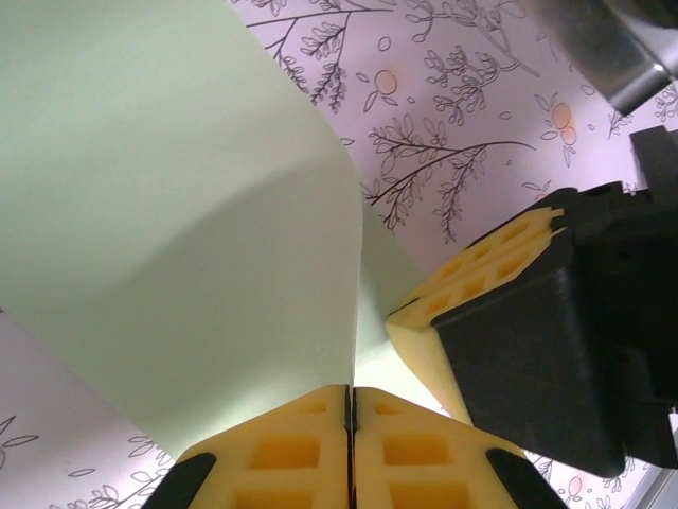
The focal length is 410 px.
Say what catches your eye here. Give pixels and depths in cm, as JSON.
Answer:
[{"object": "paper plane", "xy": [180, 212], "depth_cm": 11.9}]

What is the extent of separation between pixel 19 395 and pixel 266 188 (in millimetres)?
85

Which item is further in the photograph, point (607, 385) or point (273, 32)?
point (273, 32)

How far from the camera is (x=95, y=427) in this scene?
0.110 meters

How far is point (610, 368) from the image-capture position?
9.2 centimetres

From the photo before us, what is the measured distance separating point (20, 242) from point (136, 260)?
0.087ft

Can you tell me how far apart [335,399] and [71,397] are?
75 millimetres

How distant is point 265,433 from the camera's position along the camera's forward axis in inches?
2.76

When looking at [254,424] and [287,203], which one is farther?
[287,203]

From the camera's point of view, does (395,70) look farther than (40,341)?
Yes

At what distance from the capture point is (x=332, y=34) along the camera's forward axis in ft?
0.456

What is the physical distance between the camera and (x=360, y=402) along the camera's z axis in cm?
8.0

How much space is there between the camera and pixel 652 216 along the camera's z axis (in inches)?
3.15

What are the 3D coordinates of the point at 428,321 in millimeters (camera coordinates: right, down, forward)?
(23, 18, 110)

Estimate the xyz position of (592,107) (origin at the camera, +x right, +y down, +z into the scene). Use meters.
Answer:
(0.121, -0.072, 0.198)

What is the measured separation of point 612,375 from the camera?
0.304ft

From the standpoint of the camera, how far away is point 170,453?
118 mm

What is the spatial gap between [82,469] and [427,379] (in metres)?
0.098
